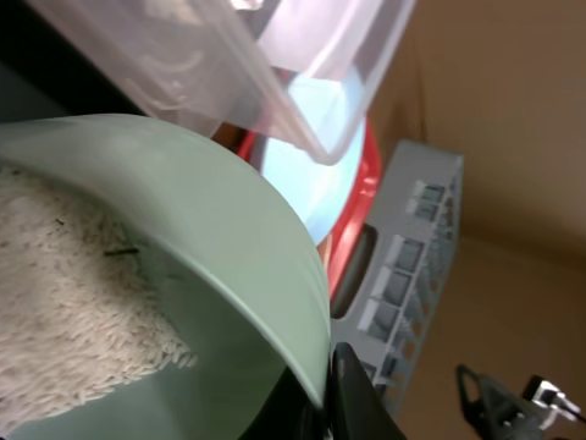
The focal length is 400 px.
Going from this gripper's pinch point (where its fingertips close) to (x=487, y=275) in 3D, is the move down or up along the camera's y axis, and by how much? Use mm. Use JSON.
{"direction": "down", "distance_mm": 122}

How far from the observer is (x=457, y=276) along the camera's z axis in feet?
3.638

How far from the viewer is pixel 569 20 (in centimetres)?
41.3

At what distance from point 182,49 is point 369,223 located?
421 mm

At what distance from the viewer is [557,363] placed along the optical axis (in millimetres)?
915

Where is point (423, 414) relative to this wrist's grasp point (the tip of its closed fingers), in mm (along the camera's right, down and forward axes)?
(346, 496, 949)

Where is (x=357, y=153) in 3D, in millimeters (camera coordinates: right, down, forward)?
(71, -73, 433)

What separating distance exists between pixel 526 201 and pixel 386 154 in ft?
1.298

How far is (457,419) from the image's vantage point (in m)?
0.996

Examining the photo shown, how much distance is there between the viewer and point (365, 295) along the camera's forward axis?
56.0 cm

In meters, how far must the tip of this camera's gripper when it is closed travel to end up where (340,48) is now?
0.172

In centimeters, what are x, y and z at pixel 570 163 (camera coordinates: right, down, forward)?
(46.3, -9.5, 61.9)

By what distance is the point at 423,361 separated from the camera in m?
1.085

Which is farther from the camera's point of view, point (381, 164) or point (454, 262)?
point (454, 262)

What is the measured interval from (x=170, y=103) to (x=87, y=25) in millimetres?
57

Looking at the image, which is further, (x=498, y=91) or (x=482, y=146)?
(x=482, y=146)

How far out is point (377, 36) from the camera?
0.208 metres

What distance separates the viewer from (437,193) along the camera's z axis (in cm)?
57.6

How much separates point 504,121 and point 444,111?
0.099 m

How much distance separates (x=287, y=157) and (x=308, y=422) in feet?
0.978

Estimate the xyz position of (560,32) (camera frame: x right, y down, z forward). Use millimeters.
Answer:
(310, -218, 430)

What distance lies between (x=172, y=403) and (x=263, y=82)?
0.107 m

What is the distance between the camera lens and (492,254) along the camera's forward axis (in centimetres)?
107.2

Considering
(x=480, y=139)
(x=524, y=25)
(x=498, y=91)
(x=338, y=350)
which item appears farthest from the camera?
(x=480, y=139)

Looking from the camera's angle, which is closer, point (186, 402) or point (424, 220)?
point (186, 402)

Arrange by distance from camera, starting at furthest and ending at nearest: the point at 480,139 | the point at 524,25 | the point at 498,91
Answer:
1. the point at 480,139
2. the point at 498,91
3. the point at 524,25

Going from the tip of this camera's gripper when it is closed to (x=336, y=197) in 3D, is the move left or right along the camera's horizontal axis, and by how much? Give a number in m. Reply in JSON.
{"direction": "right", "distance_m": 0.041}
